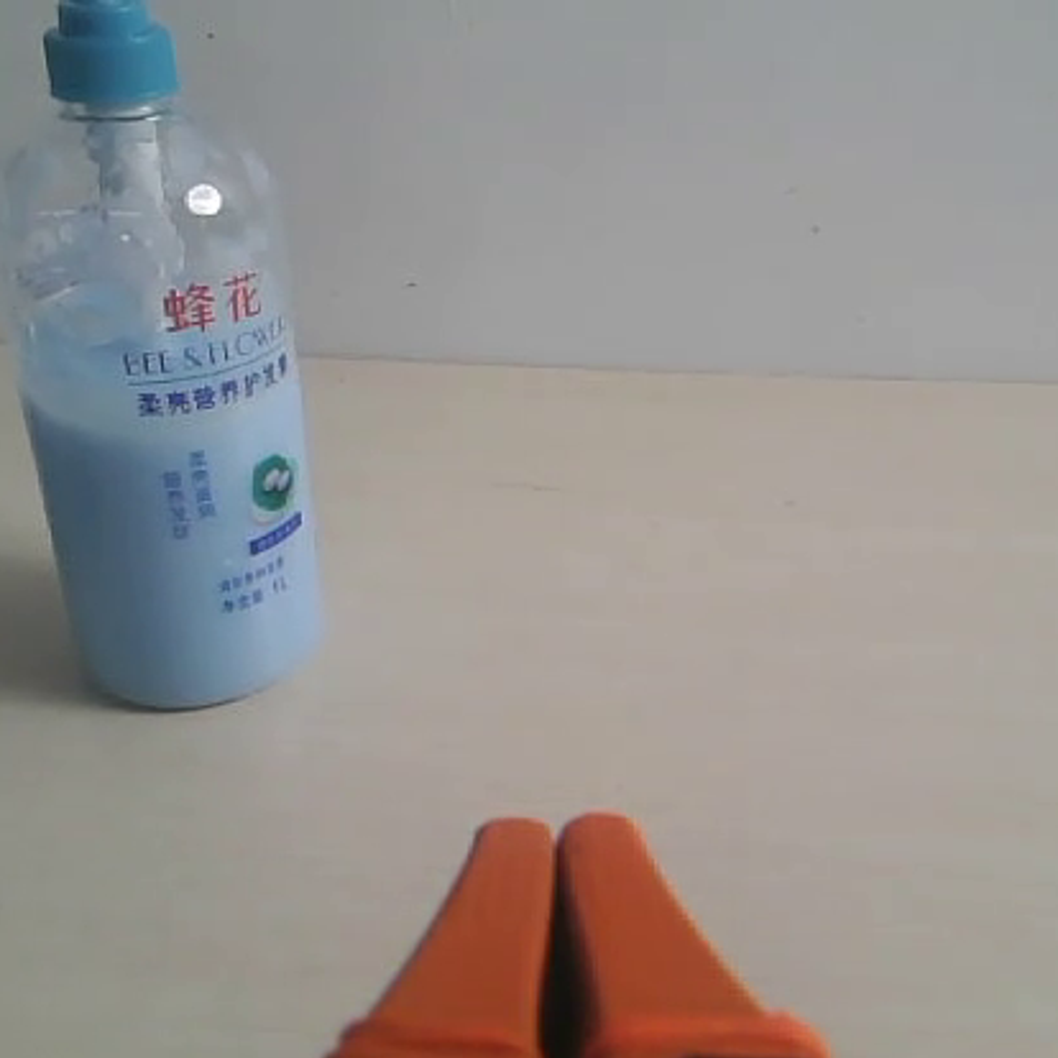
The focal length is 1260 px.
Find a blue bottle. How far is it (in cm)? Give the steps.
Location: (167, 435)
Opposite edges: (18, 371), (291, 330)
Apparent span = sqrt((291 - 18)**2 + (371 - 330)**2) = 276 px
Physical span ~ 8.0 cm
Distance = focal length * physical span / apparent span = 1260 * 8.0 / 276 = 36.5 cm
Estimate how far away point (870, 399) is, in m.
0.651
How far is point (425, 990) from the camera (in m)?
0.083
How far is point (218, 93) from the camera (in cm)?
62.4
